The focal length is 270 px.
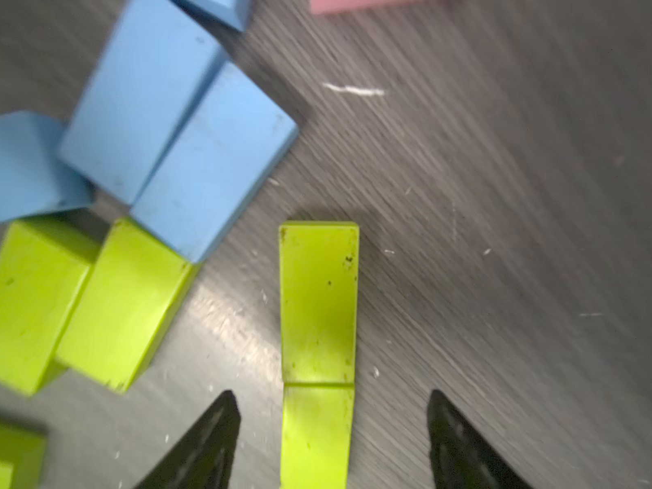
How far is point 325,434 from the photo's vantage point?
0.384 ft

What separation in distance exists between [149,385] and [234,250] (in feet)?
0.24

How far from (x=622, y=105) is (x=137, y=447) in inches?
10.14

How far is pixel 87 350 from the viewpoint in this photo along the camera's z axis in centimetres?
11.3

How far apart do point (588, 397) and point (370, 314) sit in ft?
0.38

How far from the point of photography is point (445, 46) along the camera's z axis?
4.08 inches

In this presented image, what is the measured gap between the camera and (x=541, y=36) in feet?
0.34

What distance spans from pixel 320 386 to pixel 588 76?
0.16 m

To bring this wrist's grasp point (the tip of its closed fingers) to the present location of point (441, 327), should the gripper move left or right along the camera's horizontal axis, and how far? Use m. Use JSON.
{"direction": "right", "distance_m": 0.048}

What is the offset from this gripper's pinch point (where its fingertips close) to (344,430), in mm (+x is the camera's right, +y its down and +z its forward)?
(3, 23, 22)

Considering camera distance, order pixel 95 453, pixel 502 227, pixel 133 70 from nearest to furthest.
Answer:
pixel 133 70 → pixel 502 227 → pixel 95 453

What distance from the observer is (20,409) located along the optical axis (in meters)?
0.13

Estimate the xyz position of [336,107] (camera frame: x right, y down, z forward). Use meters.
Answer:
(0.004, -0.050, 0.108)

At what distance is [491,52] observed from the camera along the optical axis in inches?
4.08

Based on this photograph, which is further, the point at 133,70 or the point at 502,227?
the point at 502,227

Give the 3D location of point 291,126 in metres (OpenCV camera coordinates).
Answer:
(-0.012, -0.038, 0.096)

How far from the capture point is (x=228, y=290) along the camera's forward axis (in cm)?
12.2

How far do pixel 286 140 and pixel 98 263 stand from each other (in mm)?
83

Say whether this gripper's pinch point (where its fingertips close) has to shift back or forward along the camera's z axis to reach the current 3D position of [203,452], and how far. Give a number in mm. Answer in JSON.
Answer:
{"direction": "back", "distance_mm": 23}

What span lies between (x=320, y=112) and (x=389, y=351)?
10.2 centimetres

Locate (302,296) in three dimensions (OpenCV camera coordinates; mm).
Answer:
(-9, 18, 104)

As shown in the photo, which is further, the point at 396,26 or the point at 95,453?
the point at 95,453

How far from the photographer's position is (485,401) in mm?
129

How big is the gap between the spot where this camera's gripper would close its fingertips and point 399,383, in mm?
46

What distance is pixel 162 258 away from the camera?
106 millimetres

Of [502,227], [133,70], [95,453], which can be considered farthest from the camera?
[95,453]

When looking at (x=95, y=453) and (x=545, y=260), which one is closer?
(x=545, y=260)
